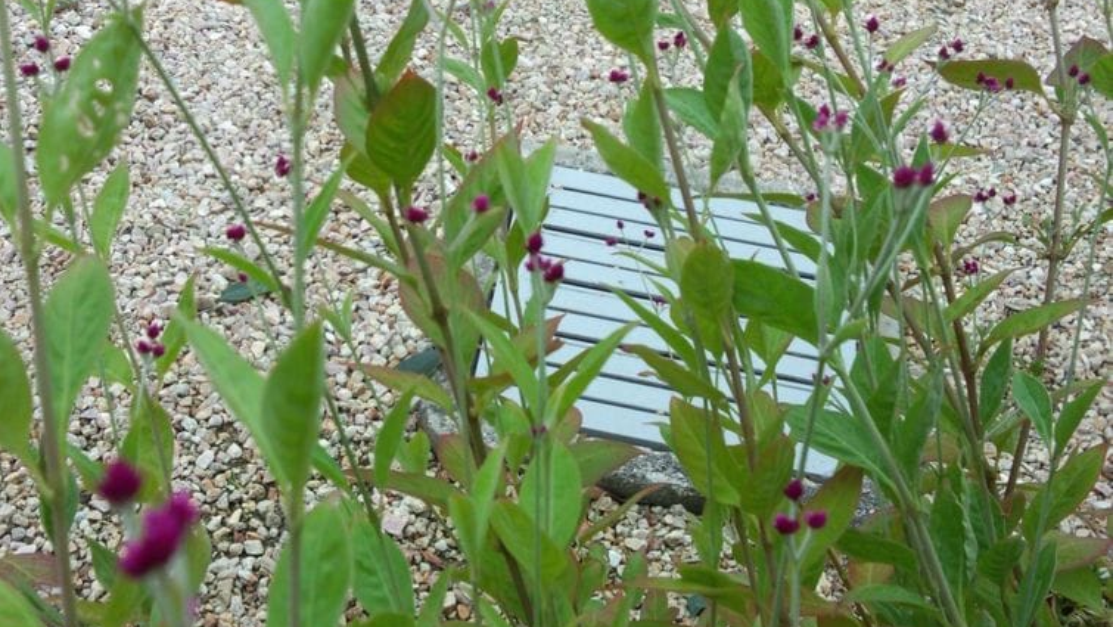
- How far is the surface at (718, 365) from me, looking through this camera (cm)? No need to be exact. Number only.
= 125
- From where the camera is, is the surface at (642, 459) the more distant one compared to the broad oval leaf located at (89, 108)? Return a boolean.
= True
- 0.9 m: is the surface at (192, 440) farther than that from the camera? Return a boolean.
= True
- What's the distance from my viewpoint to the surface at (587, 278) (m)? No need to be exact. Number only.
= 1.96
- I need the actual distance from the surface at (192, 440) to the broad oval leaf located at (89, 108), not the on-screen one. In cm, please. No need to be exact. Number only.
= 88
